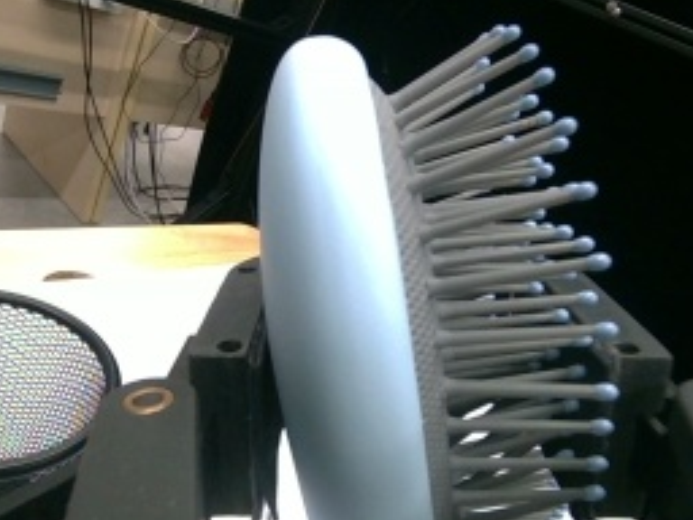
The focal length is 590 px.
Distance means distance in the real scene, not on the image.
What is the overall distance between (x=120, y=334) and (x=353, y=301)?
0.348 metres

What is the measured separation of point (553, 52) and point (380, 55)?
42.0cm

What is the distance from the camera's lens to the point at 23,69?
1.308 meters

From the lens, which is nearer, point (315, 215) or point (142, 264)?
point (315, 215)

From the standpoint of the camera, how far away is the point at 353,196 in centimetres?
7.2

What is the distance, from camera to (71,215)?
1.649m

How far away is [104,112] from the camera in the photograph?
1505 millimetres

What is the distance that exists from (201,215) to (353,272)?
149.9 cm

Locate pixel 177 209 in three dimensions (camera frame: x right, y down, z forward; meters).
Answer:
(-0.532, -0.157, 1.835)

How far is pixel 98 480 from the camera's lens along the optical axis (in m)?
0.061

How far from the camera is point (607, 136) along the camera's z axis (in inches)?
43.24

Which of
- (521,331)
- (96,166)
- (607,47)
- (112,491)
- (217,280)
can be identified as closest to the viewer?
(112,491)

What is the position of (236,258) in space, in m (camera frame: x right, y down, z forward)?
(-0.107, -0.001, 0.569)

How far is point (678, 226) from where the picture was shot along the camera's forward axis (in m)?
1.046

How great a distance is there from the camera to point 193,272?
486mm

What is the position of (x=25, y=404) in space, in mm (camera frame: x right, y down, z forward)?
(-126, 57, 226)

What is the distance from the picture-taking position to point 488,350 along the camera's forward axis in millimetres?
84

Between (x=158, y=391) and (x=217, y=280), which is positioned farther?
(x=217, y=280)

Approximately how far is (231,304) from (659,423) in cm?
6.4

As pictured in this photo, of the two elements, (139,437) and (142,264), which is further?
(142,264)

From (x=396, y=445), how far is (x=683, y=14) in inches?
46.28

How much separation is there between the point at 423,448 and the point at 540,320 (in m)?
0.028

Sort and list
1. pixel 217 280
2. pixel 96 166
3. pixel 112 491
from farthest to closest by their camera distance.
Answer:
pixel 96 166 → pixel 217 280 → pixel 112 491
